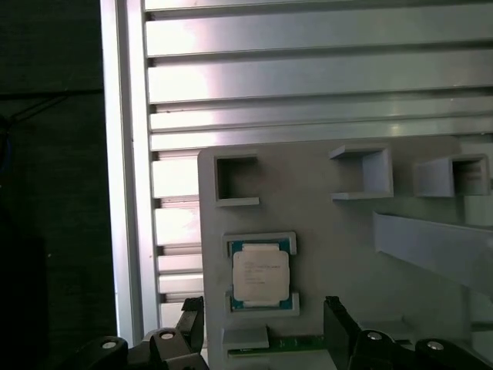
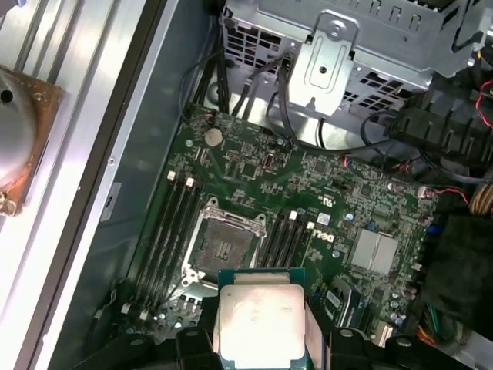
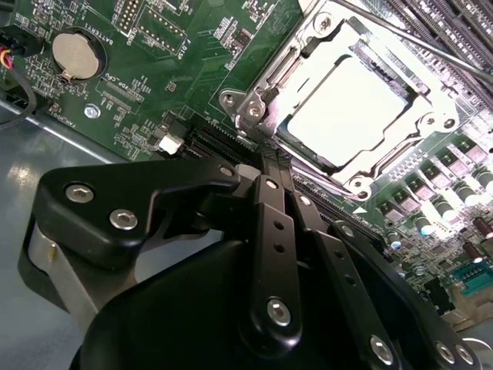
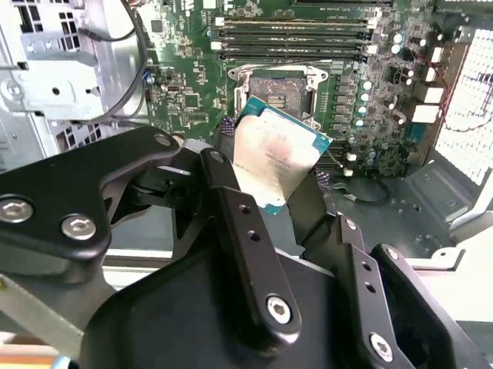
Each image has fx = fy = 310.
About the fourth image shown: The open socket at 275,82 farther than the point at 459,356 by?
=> 24.3 centimeters behind.
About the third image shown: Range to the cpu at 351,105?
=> Depth: 13.8 centimeters.
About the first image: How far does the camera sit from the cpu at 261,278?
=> Close to 23.4 centimeters.
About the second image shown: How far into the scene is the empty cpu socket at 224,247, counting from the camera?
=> Maybe 33.6 centimeters.
